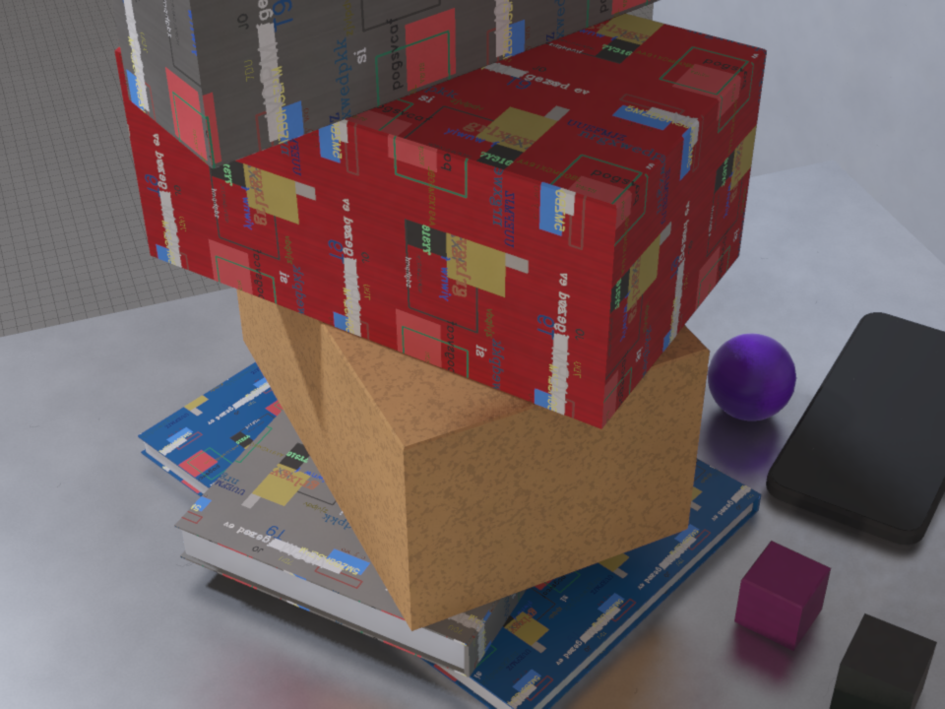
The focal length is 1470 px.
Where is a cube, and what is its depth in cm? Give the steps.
Location: (882, 668)
Opposite edges: (842, 659), (924, 684)
Size in the image = √((924 − 842)² + (684 − 659)²) = 86 px
Physical size ≈ 2.9 cm
Distance from the camera = focal length × physical size / size in the image = 1470 × 2.9 / 86 = 49.6 cm
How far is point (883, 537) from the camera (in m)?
0.613
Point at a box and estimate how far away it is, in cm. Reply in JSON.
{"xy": [493, 211], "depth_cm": 45.8}
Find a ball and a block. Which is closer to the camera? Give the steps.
Ball: at (751, 376), depth ≈ 64.7 cm
Block: at (782, 595), depth ≈ 55.8 cm
Depths: 55.8 < 64.7
Closer to the camera: block
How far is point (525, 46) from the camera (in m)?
0.505
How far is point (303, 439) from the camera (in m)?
0.615
